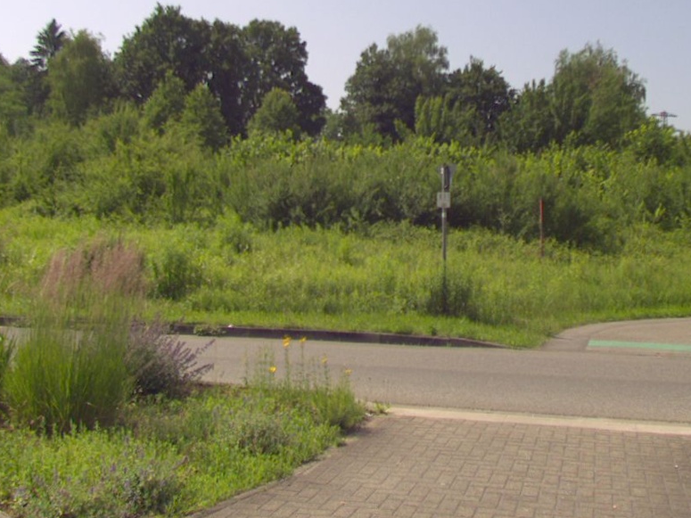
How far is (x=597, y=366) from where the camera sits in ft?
34.3

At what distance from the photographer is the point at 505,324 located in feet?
47.4

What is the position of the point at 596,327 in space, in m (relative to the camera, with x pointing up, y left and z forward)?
(-1.18, -4.51, 16.12)

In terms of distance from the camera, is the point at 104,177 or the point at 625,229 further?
the point at 104,177

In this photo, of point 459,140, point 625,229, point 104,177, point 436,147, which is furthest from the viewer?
point 459,140

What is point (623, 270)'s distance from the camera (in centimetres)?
2047

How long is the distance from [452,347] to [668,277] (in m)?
10.1

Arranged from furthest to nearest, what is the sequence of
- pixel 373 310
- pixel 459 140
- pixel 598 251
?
pixel 459 140, pixel 598 251, pixel 373 310

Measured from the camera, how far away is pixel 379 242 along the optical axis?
24269 mm

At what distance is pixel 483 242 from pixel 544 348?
11.6m

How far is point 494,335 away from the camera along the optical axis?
12.7 metres

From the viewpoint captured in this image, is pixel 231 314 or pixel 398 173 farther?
pixel 398 173

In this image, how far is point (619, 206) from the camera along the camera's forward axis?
2637cm

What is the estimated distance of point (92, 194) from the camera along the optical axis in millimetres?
29678

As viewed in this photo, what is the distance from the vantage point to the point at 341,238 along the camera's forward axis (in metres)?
23.7

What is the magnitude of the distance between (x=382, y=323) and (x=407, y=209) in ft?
40.2

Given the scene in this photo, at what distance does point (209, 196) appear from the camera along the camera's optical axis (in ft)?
91.2

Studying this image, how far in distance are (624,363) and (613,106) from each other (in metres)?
43.8

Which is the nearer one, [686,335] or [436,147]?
[686,335]

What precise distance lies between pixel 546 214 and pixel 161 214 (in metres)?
13.1

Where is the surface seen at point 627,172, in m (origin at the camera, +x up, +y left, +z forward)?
(2.76, -9.16, 28.96)

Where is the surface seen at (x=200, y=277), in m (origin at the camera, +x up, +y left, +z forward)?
(-0.33, 2.67, 16.34)

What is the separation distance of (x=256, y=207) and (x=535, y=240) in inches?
318
